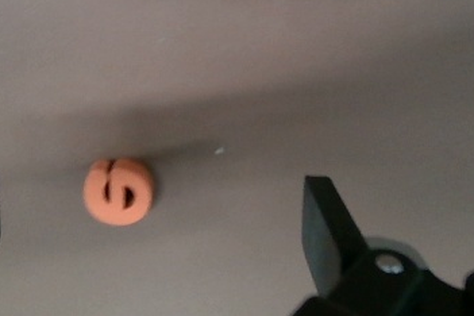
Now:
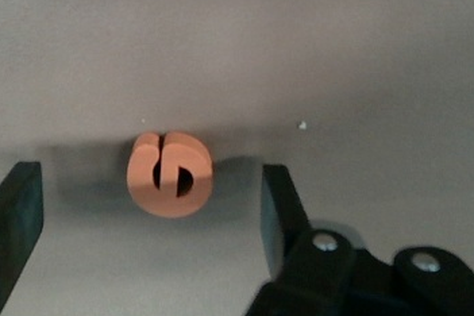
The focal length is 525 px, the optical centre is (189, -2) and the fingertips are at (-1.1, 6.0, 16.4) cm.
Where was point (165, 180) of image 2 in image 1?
[113, 196]
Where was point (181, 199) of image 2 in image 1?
[128, 209]
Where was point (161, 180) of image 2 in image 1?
[110, 196]
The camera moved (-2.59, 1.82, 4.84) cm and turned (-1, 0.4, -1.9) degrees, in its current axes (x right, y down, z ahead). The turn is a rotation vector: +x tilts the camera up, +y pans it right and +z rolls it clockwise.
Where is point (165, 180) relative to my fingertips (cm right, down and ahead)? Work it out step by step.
In image 1: (113, 196)
Lens distortion: small
Corrected for the turn = (113, 196) rotated by (1, -0.4, 1.9) degrees = (103, 183)
Shift in x = 103 - 165 = -62 px
Pixels from centre = 103 - 189 = -86 px
Depth = (focal length * move right - pixels from centre * move ahead) / shift = (525 * (-2.59) - (-86) * 4.84) / (-62) = (-1359.75 - (-416.24)) / (-62) = -943.51 / (-62) = 15.2 cm
Right of the camera = (x - centre x) * depth / focal length = (165 - 189) * 15.2 / 525 = -0.7 cm
Down from the camera = (y - centre y) * depth / focal length = (180 - (-2)) * 15.2 / 525 = 5.3 cm
Offset = (right, down, depth) - fingertips = (-0.7, 5.3, 15.2) - (-1.1, 6.0, 16.4) = (0.4, -0.7, -1.2) cm
Is that point where the fingertips would close? yes
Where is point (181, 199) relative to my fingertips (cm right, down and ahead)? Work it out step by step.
In image 1: (128, 209)
Lens distortion: small
Corrected for the turn = (128, 209) rotated by (1, -0.4, 1.9) degrees = (118, 196)
Shift in x = 118 - 181 = -63 px
Pixels from centre = 118 - 189 = -71 px
Depth = (focal length * move right - pixels from centre * move ahead) / shift = (525 * (-2.59) - (-71) * 4.84) / (-63) = (-1359.75 - (-343.64)) / (-63) = -1016.11 / (-63) = 16.1 cm
Right of the camera = (x - centre x) * depth / focal length = (181 - 189) * 16.1 / 525 = -0.2 cm
Down from the camera = (y - centre y) * depth / focal length = (199 - (-2)) * 16.1 / 525 = 6.2 cm
Offset = (right, down, depth) - fingertips = (-0.2, 6.2, 16.1) - (-1.1, 6.0, 16.4) = (0.9, 0.2, -0.3) cm
Is that point where the fingertips would close? yes
